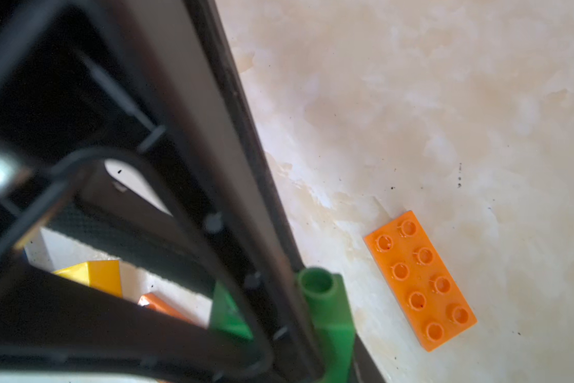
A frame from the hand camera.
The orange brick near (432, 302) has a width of 32 millimeters.
